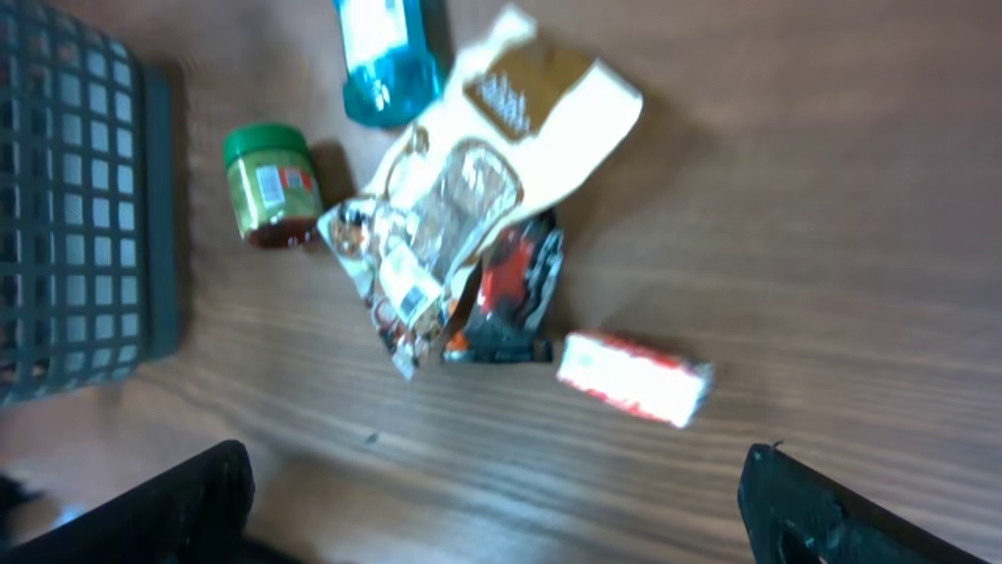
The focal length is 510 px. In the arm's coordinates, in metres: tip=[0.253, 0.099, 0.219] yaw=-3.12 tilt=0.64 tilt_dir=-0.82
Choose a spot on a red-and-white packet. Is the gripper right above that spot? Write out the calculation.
Red-and-white packet: pixel (648, 383)
Going straight down, the gripper lands at: (655, 359)
Gap right in the picture ≈ -0.003 m
Gap up in the picture ≈ -0.012 m
Picture right, in the arm's axes = (cos(yaw), sin(yaw)) = (cos(-3.12), sin(-3.12)) = (-1.000, -0.022)
Picture up, in the arm's axes = (-sin(yaw), cos(yaw)) = (0.022, -1.000)
Move = gap right × picture right + gap up × picture up = -0.003 × (-1.000, -0.022) + (-0.012) × (0.022, -1.000) = (0.003, 0.012) m
Target = tip + move = (0.253, 0.099) + (0.003, 0.012) = (0.256, 0.111) m
Distance to move = √(0.003² + 0.012²) = 0.012 m
Lined up (within 0.02 m)? 0.012 < 0.02, so yes
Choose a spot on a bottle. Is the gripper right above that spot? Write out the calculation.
Bottle: pixel (395, 69)
Going straight down, the gripper lands at: (655, 359)
Gap right in the picture ≈ -0.181 m
Gap up in the picture ≈ 0.191 m
Picture right, in the arm's axes = (cos(yaw), sin(yaw)) = (cos(-3.12), sin(-3.12)) = (-1.000, -0.022)
Picture up, in the arm's axes = (-sin(yaw), cos(yaw)) = (0.022, -1.000)
Move = gap right × picture right + gap up × picture up = -0.181 × (-1.000, -0.022) + 0.191 × (0.022, -1.000) = (0.185, -0.187) m
Target = tip + move = (0.253, 0.099) + (0.185, -0.187) = (0.438, -0.088) m
Distance to move = √(0.185² + (-0.187)²) = 0.263 m
Lined up (within 0.02 m)? 0.263 ≥ 0.02, so no
